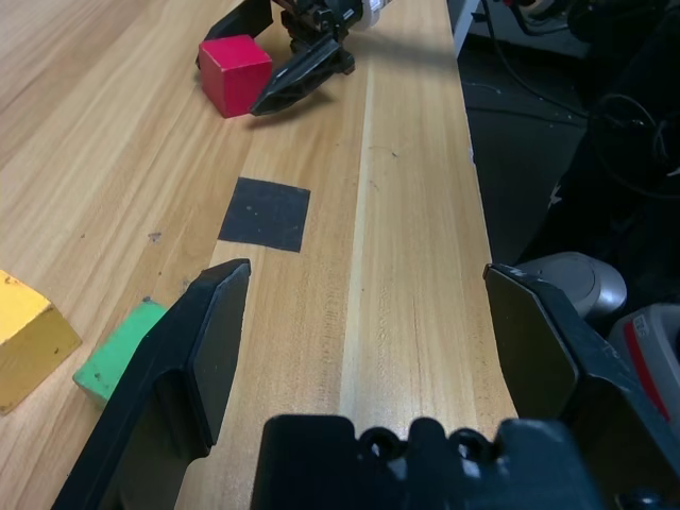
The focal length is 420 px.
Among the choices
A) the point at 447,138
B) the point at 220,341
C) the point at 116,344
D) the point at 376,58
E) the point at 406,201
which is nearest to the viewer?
the point at 220,341

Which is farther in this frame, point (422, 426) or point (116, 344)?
point (116, 344)

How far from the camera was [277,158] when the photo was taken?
300mm

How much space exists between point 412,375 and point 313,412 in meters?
0.054

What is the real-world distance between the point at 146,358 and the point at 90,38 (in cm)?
38.8

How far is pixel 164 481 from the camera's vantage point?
0.075 meters

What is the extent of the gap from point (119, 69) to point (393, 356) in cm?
31.1

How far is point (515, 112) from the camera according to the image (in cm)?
180.2

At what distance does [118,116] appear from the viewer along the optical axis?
0.300 metres

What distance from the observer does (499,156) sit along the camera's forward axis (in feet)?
5.263

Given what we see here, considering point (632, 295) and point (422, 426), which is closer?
point (422, 426)

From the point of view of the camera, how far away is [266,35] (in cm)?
40.9

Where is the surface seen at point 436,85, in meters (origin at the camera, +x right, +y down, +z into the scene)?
(0.091, -0.165, 0.398)

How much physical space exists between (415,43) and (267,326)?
369 millimetres

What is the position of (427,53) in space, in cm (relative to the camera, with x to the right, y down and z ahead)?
(9.1, -21.3, 43.4)

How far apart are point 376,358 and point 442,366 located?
0.116 feet

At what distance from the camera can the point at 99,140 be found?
0.281 m

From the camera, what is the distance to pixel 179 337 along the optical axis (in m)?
0.083

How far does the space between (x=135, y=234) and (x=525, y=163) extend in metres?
1.628

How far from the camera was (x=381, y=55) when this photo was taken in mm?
417

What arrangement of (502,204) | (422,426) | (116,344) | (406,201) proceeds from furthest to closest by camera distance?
(502,204), (406,201), (116,344), (422,426)

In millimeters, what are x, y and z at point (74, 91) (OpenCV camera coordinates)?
(-198, -124, 308)

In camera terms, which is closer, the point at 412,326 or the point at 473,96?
the point at 412,326
